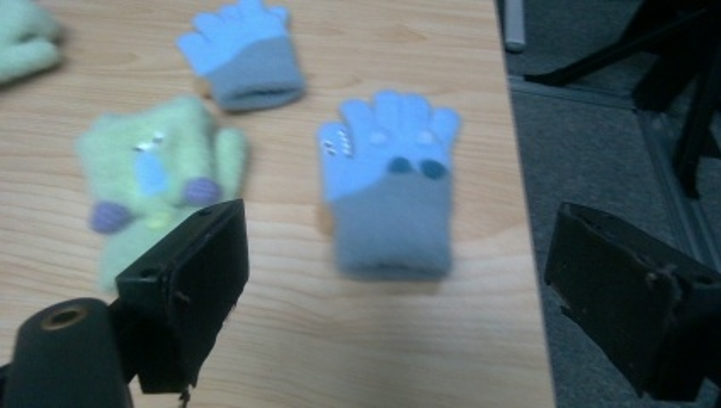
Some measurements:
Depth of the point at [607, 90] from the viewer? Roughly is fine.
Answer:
~48 inches
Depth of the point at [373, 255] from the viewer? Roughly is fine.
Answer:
~7 inches
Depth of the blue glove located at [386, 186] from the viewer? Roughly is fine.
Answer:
~8 inches
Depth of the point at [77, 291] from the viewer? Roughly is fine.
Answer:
~7 inches
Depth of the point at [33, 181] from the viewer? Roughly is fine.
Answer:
~8 inches
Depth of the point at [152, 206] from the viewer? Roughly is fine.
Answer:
~7 inches
